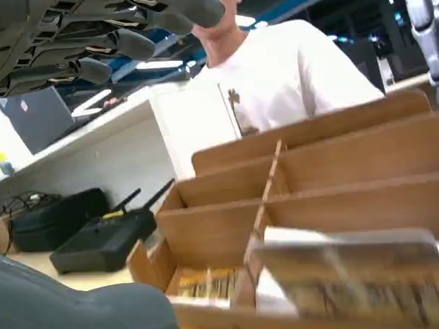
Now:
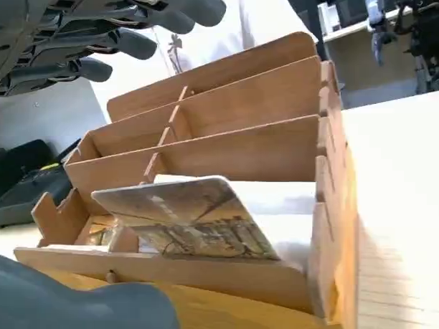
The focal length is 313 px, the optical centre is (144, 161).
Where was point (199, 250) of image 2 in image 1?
[355, 311]
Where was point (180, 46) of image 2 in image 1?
[237, 101]
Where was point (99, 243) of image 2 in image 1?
[193, 296]
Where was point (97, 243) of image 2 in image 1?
[191, 296]
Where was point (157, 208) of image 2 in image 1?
[325, 265]
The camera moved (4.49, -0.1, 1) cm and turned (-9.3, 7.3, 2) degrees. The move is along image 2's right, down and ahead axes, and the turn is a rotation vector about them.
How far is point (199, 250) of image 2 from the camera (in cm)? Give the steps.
In image 1: (355, 311)
Lens distortion: small
With the camera's turn undone = (355, 311) rotated by (9.3, -7.3, -2) degrees = (295, 239)
Disparity in x = 295 - 199 = 96 px
Pixels from centre = 295 - 144 = 151 px
Depth = (focal length × move right - pixels from centre × move ahead) / disparity = (313 × 4.49 - 151 × 1) / 96 = (1405.37 - 151) / 96 = 1254.37 / 96 = 13.1 cm
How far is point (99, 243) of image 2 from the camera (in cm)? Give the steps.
In image 1: (193, 296)
Lens distortion: small
With the camera's turn undone = (193, 296) rotated by (9.3, -7.3, -2) degrees = (155, 237)
Disparity in x = 155 - 99 = 56 px
Pixels from centre = 155 - 144 = 11 px
Depth = (focal length × move right - pixels from centre × move ahead) / disparity = (313 × 4.49 - 11 × 1) / 56 = (1405.37 - 11) / 56 = 1394.37 / 56 = 24.9 cm
